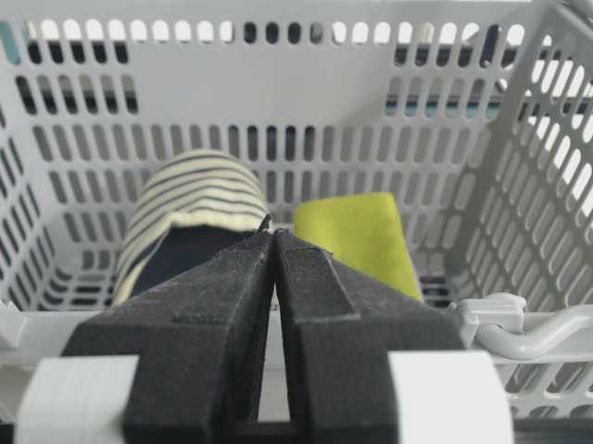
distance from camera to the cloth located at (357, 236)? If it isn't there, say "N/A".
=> 43.1 centimeters
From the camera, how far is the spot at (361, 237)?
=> 42.9 centimeters
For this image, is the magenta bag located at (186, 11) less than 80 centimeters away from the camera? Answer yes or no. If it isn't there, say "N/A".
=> N/A
